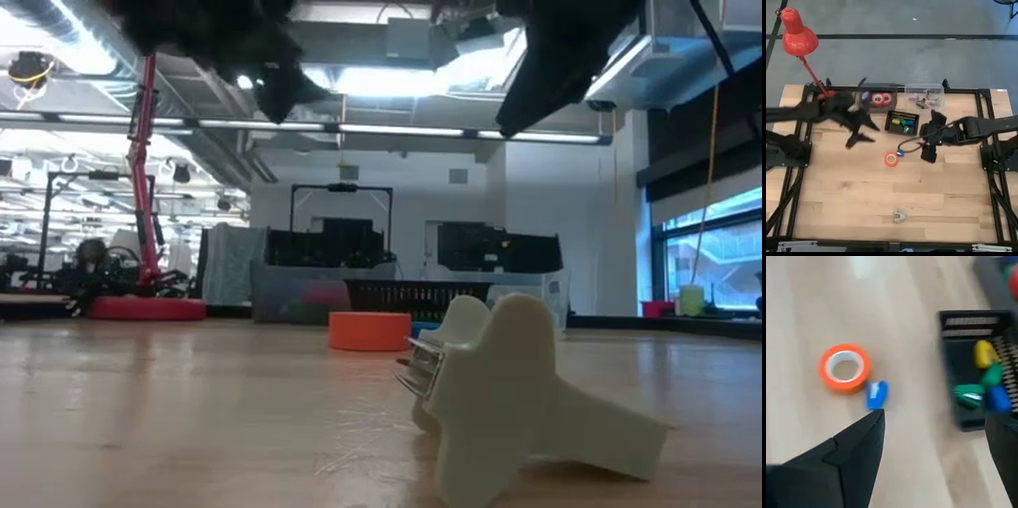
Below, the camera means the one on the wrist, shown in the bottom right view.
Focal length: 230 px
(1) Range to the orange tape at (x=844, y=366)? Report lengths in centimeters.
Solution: 31.1 cm
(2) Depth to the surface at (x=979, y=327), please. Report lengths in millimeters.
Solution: 317 mm
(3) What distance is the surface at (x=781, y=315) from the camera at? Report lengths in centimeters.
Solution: 33.3 cm
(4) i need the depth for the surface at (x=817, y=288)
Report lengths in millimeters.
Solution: 351 mm
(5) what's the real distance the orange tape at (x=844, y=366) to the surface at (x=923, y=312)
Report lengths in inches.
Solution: 5.8 in
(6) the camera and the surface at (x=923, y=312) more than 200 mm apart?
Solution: yes
